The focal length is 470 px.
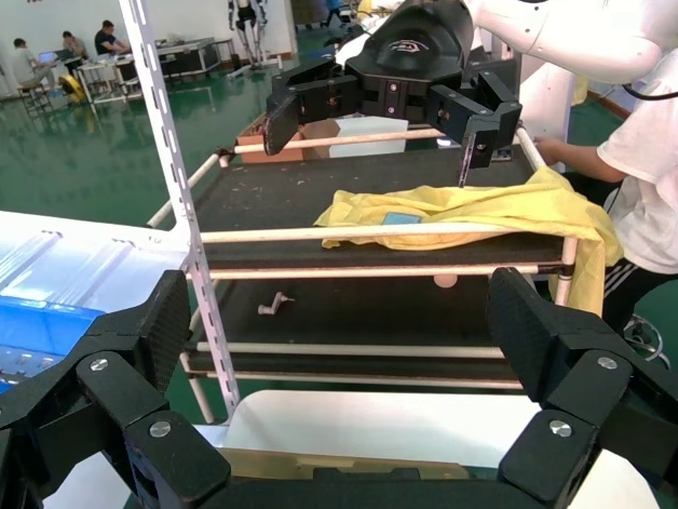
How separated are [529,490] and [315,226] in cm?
122.7

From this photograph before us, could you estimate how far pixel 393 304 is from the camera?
1.435 metres

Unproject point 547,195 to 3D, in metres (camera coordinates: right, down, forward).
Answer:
(0.506, -0.144, 1.174)

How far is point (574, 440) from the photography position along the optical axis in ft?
0.273

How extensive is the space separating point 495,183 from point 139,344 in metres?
1.362

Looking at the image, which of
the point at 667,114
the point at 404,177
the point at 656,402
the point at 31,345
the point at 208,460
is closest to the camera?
the point at 208,460

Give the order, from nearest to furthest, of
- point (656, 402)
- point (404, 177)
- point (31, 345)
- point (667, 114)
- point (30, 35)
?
point (656, 402) < point (31, 345) < point (667, 114) < point (404, 177) < point (30, 35)

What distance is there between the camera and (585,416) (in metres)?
0.090

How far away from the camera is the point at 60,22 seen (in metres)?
5.633

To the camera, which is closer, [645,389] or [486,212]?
[645,389]

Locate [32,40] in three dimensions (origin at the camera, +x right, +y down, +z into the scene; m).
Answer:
(-3.882, -2.716, 5.702)

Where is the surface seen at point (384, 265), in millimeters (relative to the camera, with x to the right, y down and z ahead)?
(110, 27, 1155)

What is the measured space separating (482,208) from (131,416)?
3.894ft

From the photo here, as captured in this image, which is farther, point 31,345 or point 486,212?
point 486,212

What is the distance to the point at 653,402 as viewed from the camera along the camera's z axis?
104mm

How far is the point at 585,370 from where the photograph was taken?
0.104 meters

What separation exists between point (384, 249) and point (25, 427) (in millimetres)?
1117

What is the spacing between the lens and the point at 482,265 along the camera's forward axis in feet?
3.707

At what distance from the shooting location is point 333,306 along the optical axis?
1425 millimetres

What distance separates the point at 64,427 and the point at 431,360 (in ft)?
4.002

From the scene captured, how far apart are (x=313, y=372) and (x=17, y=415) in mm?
1197

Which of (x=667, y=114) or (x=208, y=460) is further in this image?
(x=667, y=114)

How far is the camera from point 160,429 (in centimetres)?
8.3
